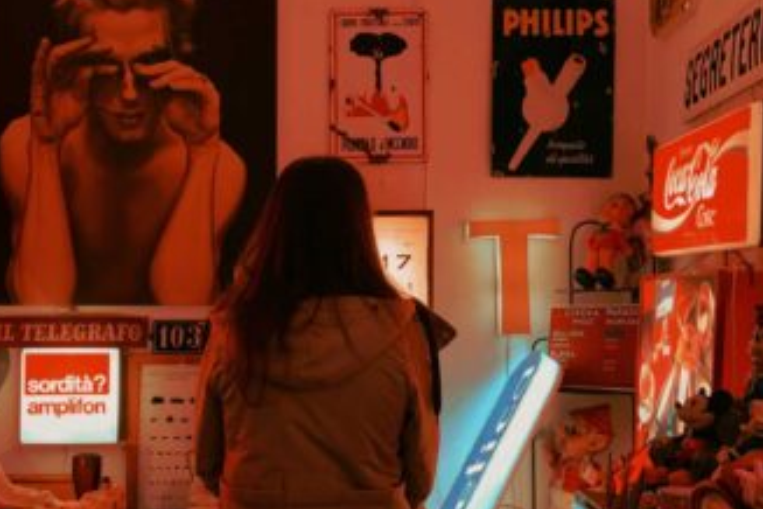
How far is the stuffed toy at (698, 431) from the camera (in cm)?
190.5
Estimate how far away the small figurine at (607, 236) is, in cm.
325.2
